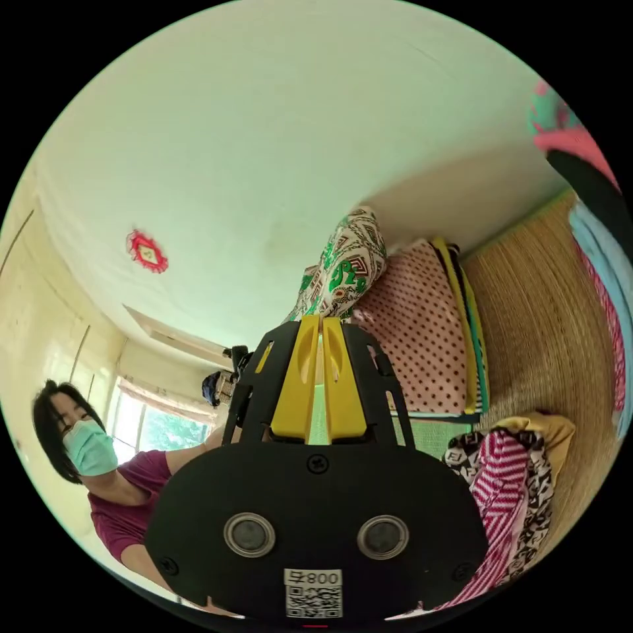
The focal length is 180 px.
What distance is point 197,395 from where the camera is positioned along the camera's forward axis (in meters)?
3.071

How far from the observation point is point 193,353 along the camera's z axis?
2.405 metres
